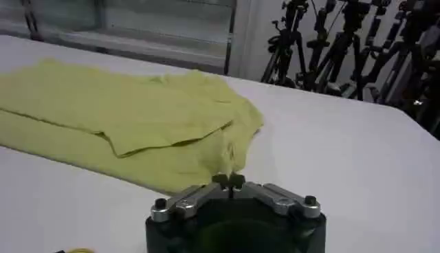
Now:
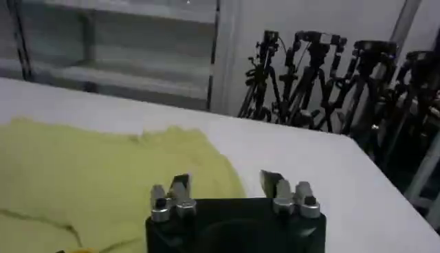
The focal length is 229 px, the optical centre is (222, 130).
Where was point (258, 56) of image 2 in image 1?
[283, 20]
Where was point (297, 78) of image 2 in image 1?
[328, 44]
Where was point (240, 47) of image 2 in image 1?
[262, 14]
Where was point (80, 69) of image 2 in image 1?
[90, 34]
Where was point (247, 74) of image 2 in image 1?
[270, 42]
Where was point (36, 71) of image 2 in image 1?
[45, 34]
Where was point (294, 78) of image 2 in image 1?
[324, 44]
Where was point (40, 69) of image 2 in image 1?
[48, 33]
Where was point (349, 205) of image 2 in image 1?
[411, 189]
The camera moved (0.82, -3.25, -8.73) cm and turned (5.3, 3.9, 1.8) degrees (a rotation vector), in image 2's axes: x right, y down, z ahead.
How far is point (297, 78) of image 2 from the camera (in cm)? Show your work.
Match in image 1: (328, 44)
Lens distortion: small
Without the rotation = (328, 44) rotated by (-5.3, -3.9, -1.8) degrees = (305, 67)
Parallax in y = 67 - 78 = -11 px
Pixels from centre = 67 - 130 = -63 px
Depth = (focal length * move down - pixels from centre * move ahead) / parallax = (229 * (-3.25) - (-63) * (-8.73)) / (-11) = (-744.25 - 549.99) / (-11) = -1294.24 / (-11) = 117.7 cm
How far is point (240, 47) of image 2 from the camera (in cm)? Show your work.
Match in image 1: (262, 14)
Lens distortion: small
Without the rotation = (262, 14) rotated by (-5.3, -3.9, -1.8) degrees = (242, 39)
Parallax in y = 39 - 47 = -8 px, too small to triangulate
Depth by eye ≈ 155.4 cm
